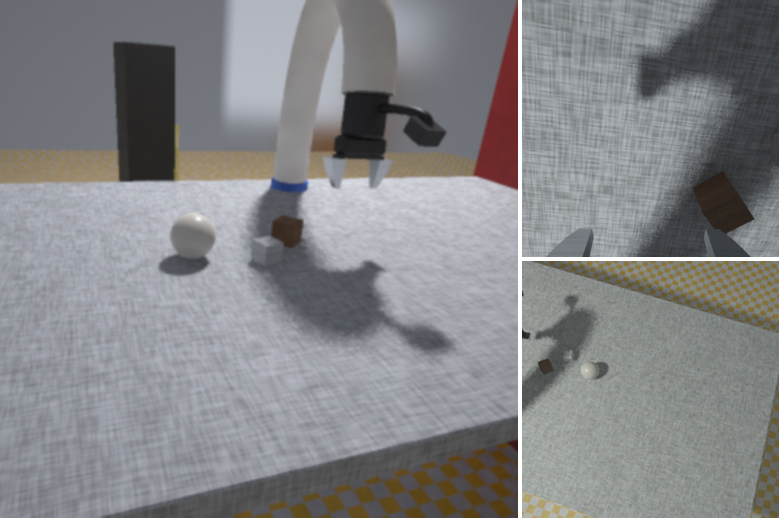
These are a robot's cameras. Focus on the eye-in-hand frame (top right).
[request] What is the direct line distance between the point at (701, 4) and the block at (722, 203)? Measure in m.
[reply] Approximately 0.178 meters.
[request] Can you see whether the point at (530, 210) or the point at (696, 112) is farther from the camera?
[reply] That's the point at (530, 210).
[request] Based on this photo, what's the distance between the point at (757, 142) and the point at (696, 112)? Measure in m.
[reply] About 0.076 meters, straight-line.
[request] how far away is the block at (722, 203) from the camera in this shot
Measure in m.
[reply] Its depth is about 0.202 meters.
[request] The point at (757, 142) closer than 0.4 meters to the lens?
[reply] Yes.
[request] Give me the range from the camera to the point at (701, 4). Measure in m.
[reply] 0.171 meters.
[request] Any idea how far the point at (569, 31) is from the point at (646, 0)? Measure in m.
[reply] I'd say 0.068 meters.
